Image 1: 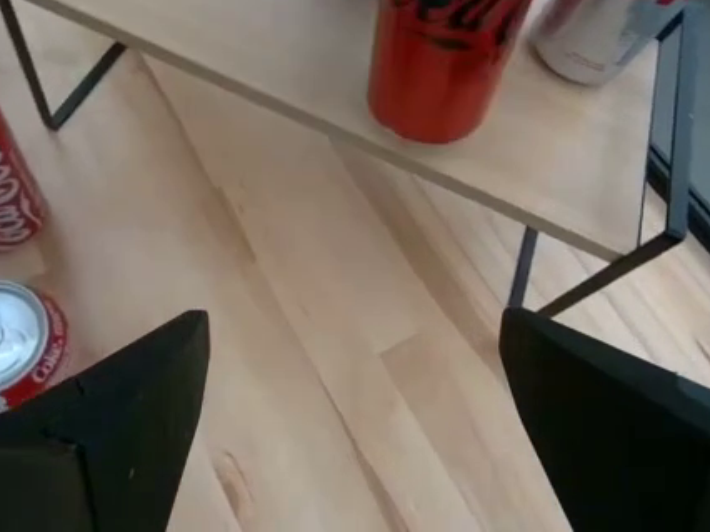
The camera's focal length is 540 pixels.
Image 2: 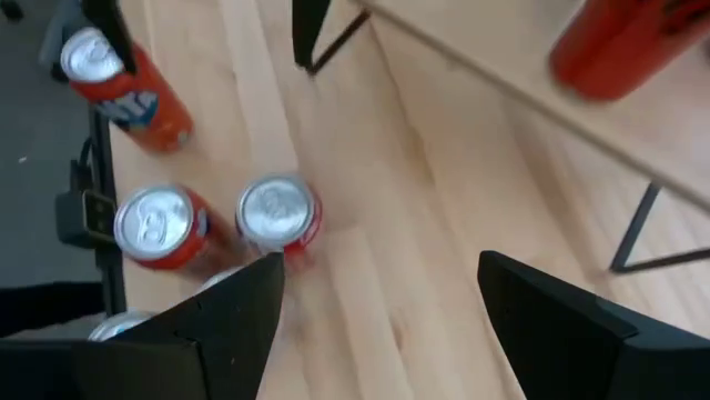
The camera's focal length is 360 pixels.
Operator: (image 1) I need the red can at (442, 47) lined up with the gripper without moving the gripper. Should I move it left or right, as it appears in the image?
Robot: Left.
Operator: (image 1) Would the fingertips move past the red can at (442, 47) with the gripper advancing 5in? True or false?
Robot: False.
